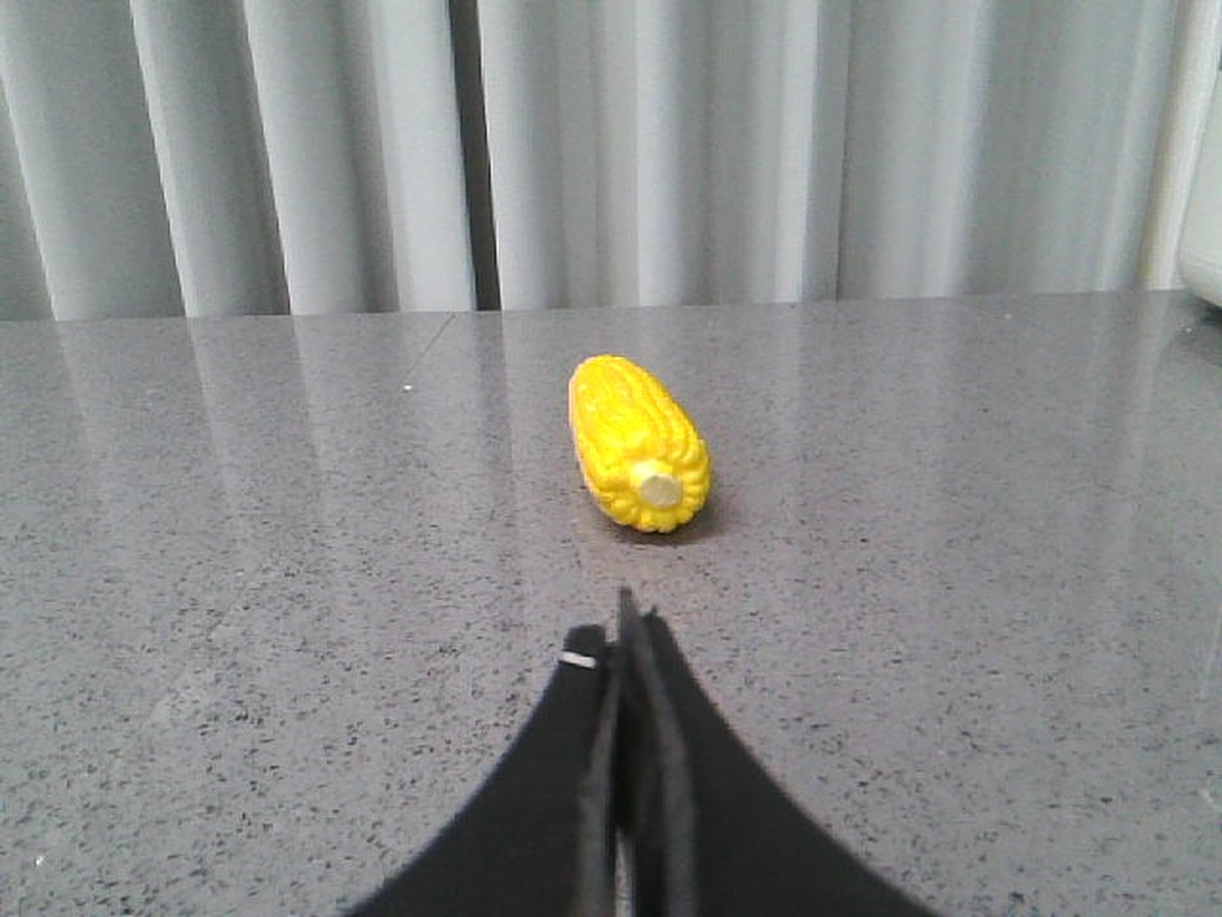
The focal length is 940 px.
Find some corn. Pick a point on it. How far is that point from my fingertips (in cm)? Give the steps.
Where the fingertips would meet: at (629, 694), depth ≈ 11.7 cm
Corn: at (638, 438), depth ≈ 36.2 cm
Forward = object depth - fingertip depth = 36.2 - 11.7 = 24.5 cm
Right of the fingertips ≈ 1.0 cm
Down from the fingertips ≈ -3.1 cm
Straight-line distance = √(forward² + right² + down²) = √(24.5² + 1.0² + (-3.1)²) = 24.7 cm
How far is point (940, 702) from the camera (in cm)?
27.5
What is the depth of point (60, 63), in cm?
70.7
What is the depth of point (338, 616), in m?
0.33
